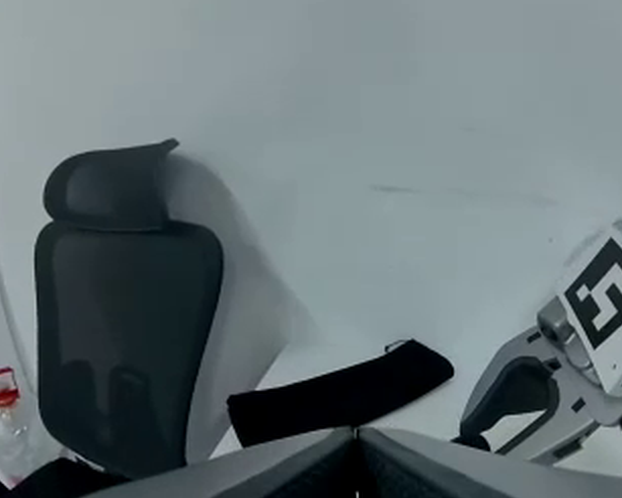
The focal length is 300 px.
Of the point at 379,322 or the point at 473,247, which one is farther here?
the point at 379,322

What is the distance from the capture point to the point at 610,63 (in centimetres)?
35.4

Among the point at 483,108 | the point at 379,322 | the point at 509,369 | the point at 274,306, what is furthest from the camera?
the point at 274,306

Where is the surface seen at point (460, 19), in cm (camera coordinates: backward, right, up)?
(-42.2, 23.8, 40.2)

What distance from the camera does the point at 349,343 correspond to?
23.13 inches

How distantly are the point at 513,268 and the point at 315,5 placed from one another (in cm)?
59.6

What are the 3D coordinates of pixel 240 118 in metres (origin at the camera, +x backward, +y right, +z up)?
(-0.559, -0.135, 0.244)

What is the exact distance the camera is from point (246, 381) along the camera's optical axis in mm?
676

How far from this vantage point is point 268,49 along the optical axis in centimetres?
52.0

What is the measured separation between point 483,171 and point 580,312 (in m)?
0.373

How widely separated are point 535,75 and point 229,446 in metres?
0.732

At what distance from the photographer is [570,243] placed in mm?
434

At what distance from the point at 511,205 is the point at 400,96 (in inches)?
10.54

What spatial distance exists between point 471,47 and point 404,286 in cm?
44.0

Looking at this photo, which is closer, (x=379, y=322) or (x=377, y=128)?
(x=377, y=128)

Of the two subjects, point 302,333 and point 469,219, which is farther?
point 302,333

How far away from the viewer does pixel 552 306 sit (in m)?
0.183

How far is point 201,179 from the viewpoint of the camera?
23.76 inches

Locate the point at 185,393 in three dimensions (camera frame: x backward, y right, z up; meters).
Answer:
(-0.485, -0.224, -0.245)

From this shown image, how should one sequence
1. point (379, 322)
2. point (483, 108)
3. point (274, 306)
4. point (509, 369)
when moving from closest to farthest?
point (509, 369), point (483, 108), point (379, 322), point (274, 306)

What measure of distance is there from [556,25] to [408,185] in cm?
40.8

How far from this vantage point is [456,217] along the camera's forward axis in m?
0.488

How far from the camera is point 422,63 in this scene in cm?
45.7
